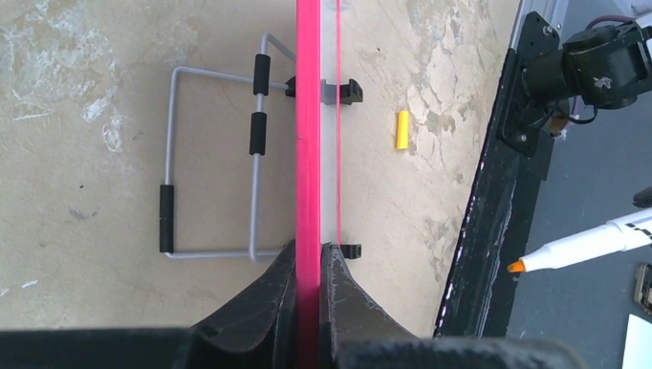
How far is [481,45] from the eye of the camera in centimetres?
52.0

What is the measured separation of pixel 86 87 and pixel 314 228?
27.6cm

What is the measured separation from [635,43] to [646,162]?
0.406 meters

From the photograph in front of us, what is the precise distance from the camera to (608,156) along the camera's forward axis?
2.124 feet

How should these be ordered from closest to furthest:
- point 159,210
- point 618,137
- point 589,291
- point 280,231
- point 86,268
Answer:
1. point 86,268
2. point 159,210
3. point 280,231
4. point 589,291
5. point 618,137

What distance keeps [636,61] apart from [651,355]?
1.798 ft

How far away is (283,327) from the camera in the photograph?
0.268 feet

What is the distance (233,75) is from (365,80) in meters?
0.140

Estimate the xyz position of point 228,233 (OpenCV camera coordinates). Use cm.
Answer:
(-8.2, 4.2, 35.0)

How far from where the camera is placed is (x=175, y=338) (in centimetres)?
3.5

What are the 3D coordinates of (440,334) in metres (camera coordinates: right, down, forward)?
(0.129, 0.169, 0.459)

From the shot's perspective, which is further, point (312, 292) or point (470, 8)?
point (470, 8)

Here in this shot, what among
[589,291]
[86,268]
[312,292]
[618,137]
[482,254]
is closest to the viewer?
[312,292]

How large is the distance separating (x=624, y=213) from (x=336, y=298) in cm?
75.9

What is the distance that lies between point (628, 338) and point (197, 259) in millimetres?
700

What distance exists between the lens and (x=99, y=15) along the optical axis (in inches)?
12.16

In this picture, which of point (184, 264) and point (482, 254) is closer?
point (184, 264)

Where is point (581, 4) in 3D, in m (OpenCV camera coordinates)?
(0.403, -0.284, 0.631)

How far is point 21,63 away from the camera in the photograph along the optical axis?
11.18 inches

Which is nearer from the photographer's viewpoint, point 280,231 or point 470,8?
point 280,231

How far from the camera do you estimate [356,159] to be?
41.7cm

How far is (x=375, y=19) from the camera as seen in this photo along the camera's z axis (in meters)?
0.437

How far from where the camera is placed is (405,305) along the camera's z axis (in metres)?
0.440
